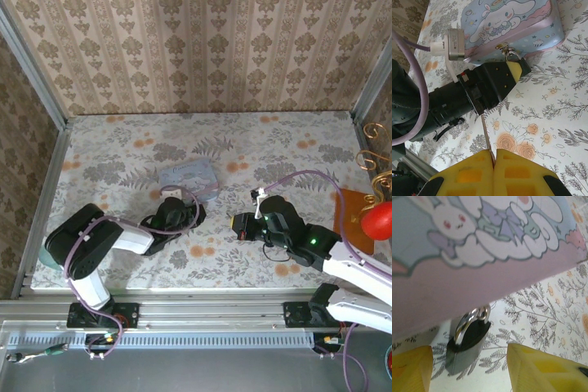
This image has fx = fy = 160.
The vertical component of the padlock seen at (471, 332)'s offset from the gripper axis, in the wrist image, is one centimetre up.
